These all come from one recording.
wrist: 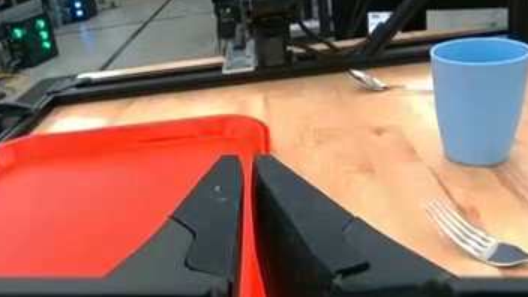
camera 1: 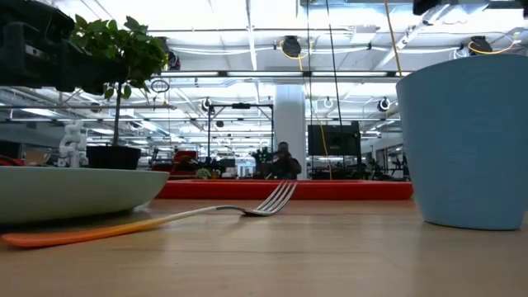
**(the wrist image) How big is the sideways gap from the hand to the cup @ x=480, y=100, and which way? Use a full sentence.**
The side-to-side move that centers the gripper on the cup @ x=480, y=100 is 8.7 in right.

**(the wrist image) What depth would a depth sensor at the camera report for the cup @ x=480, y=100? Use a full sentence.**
The range from the camera to the cup @ x=480, y=100 is 15.9 in.

